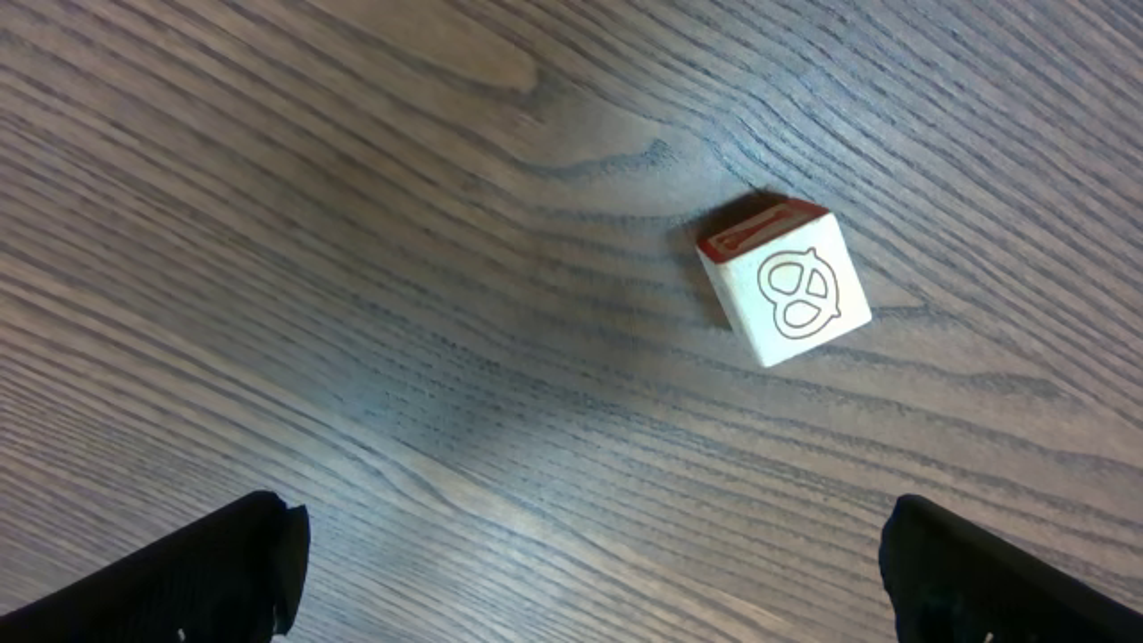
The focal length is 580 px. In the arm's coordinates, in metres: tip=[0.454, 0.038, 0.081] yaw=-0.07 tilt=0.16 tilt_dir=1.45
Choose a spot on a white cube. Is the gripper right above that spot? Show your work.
White cube: at (779, 265)
Spot straight below the gripper: (568, 351)
Gap right in the picture ≈ 0.050 m
Gap up in the picture ≈ 0.034 m
Picture right, in the arm's axes = (cos(yaw), sin(yaw)) = (cos(-0.07), sin(-0.07)) = (0.998, -0.070)
Picture up, in the arm's axes = (-sin(yaw), cos(yaw)) = (0.070, 0.998)
Move = gap right * picture right + gap up * picture up = 0.050 * (0.998, -0.070) + 0.034 * (0.070, 0.998) = (0.052, 0.030) m
Target = tip + move = (0.454, 0.038) + (0.052, 0.030) = (0.506, 0.068) m
Length of the move = sqrt(0.052^2 + 0.030^2) = 0.060 m
Lined up (within 0.02 m)? 0.060 >= 0.02, so no
